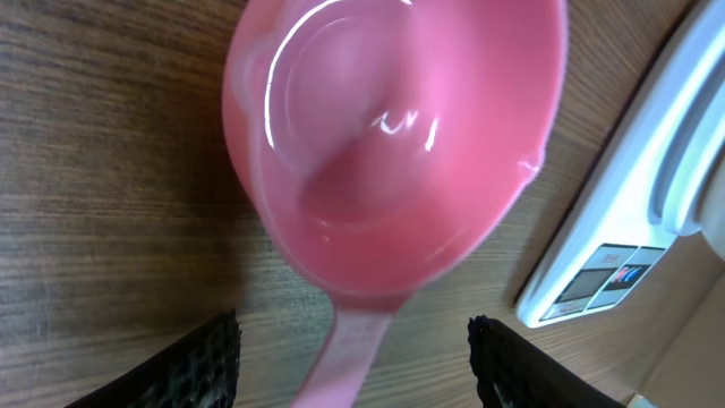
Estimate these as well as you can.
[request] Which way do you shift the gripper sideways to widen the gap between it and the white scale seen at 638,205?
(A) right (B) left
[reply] (B) left
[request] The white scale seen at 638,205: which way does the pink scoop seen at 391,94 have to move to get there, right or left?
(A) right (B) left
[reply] (A) right
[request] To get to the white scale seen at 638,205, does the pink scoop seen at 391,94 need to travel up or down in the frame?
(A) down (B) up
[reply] (A) down
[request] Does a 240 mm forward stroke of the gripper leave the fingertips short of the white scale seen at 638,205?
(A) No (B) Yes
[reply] (A) No
